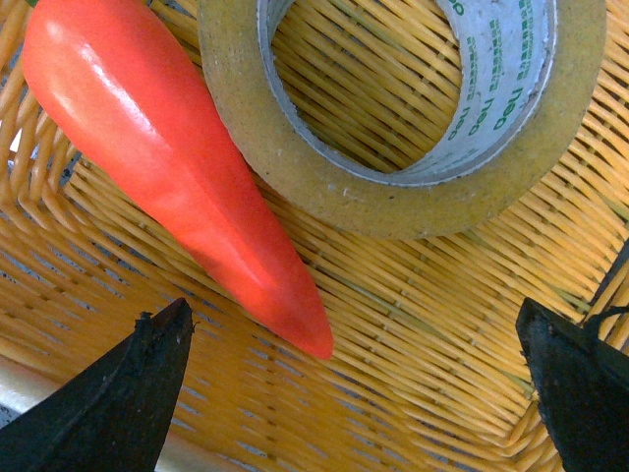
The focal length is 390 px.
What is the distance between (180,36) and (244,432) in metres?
0.136

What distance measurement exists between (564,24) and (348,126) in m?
0.074

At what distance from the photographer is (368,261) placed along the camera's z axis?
0.531 ft

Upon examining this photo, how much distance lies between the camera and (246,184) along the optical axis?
0.121 meters

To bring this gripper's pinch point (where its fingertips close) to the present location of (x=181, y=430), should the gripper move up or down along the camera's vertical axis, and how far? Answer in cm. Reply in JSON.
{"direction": "down", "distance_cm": 3.2}

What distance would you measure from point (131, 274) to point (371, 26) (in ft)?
0.426

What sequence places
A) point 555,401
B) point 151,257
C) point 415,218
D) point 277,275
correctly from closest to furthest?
1. point 555,401
2. point 415,218
3. point 277,275
4. point 151,257

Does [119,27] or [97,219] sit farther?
[97,219]

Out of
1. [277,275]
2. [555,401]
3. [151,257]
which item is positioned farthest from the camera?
[151,257]

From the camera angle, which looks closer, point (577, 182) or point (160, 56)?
point (160, 56)

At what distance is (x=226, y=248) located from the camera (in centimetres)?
12.0

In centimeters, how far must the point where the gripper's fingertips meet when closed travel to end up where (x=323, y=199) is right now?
3.1

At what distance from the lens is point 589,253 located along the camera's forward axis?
167mm

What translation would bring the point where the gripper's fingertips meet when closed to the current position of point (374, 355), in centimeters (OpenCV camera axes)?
(1.6, 3.0, 6.5)

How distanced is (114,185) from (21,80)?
43 mm

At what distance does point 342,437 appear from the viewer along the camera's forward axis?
0.452 ft

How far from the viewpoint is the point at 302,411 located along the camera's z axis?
138 mm

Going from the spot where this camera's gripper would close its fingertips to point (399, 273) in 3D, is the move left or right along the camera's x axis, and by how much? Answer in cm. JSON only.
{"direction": "right", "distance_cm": 2.6}

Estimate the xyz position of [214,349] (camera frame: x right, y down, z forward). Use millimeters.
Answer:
(-35, 39, 140)

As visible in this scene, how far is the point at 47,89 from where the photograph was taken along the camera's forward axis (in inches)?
3.85

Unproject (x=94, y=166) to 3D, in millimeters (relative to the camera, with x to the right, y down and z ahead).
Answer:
(-81, -28, 144)

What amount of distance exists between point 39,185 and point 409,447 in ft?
0.548

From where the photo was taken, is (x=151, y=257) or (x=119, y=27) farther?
(x=151, y=257)

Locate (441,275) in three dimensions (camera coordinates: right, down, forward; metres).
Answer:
(0.054, 0.014, 0.164)

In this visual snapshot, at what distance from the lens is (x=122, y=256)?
0.145 meters

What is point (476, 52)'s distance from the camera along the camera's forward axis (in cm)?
13.8

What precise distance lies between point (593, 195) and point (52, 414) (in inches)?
7.69
